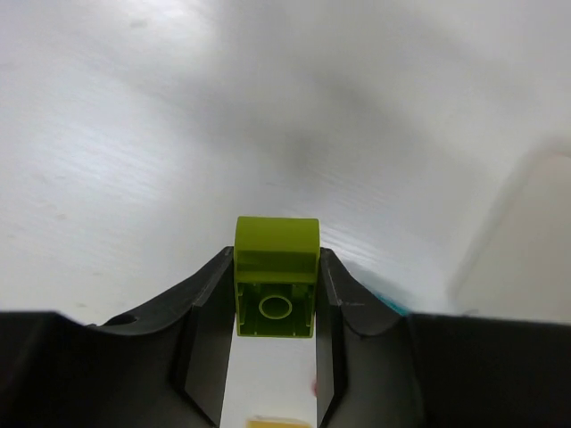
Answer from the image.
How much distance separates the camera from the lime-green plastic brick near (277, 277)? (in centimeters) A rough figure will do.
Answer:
13 centimeters
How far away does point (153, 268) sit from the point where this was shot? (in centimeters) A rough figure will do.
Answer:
23 centimeters
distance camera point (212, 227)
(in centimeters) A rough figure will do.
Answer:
22 centimeters
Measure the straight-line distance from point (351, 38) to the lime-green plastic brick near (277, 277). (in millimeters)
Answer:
124 millimeters
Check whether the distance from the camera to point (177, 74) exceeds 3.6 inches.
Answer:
yes
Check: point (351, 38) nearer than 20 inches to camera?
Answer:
yes
